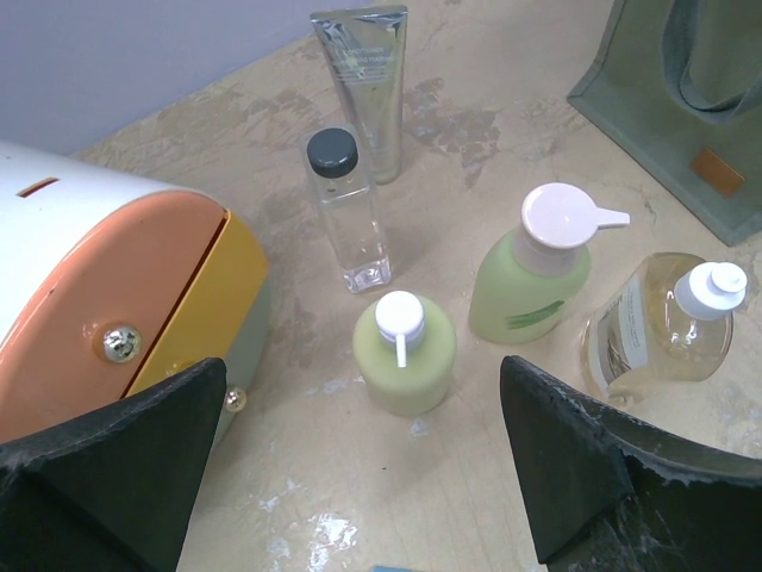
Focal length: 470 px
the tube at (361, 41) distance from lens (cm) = 37.4
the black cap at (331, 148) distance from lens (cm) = 32.7
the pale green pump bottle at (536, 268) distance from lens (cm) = 31.1
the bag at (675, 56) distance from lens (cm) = 36.9
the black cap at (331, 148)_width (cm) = 3.5
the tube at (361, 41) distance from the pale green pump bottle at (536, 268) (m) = 0.232
